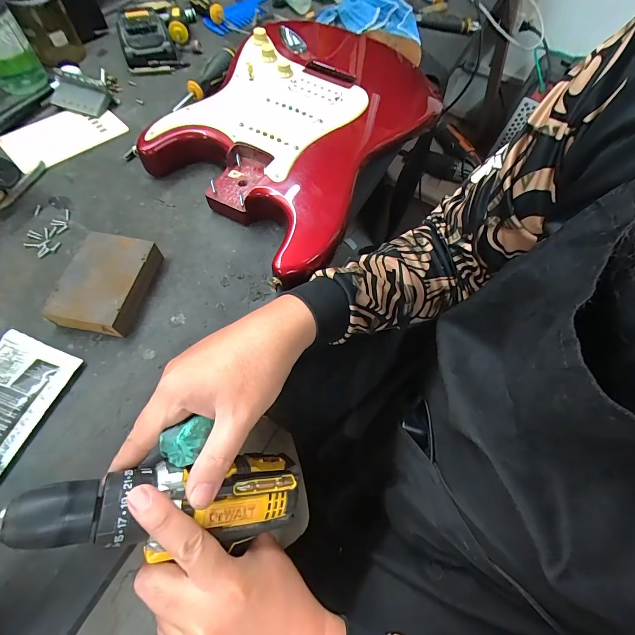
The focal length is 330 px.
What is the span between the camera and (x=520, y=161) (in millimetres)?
265

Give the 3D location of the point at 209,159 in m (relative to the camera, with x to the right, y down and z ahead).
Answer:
(-0.140, -0.204, 0.424)

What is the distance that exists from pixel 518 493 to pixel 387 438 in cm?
18.4

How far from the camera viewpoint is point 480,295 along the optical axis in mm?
313

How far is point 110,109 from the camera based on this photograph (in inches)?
18.72

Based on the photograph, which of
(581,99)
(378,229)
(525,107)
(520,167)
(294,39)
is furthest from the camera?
(378,229)

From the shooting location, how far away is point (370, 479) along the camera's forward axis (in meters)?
0.440

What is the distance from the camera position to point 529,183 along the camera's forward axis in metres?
0.258

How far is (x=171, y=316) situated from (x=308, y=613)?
28.3 cm

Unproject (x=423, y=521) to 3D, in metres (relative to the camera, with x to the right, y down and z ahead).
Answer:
(0.116, 0.224, 0.360)

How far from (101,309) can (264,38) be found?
0.458m

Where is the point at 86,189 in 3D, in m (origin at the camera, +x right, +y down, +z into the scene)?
(-0.285, -0.158, 0.405)

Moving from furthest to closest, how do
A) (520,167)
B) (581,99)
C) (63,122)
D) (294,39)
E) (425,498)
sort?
1. (294,39)
2. (63,122)
3. (425,498)
4. (520,167)
5. (581,99)

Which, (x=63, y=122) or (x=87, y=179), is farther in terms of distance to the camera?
(x=63, y=122)

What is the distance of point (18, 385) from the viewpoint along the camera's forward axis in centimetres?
28.5

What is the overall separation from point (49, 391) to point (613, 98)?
0.471m

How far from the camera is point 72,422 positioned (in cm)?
28.4

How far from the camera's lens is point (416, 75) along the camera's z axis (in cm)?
84.0

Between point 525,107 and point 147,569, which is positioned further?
point 525,107

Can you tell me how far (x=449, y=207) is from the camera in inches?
13.85

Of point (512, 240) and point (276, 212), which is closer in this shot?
point (512, 240)

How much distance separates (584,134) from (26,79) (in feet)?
2.327

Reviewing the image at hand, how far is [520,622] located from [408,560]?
0.368ft
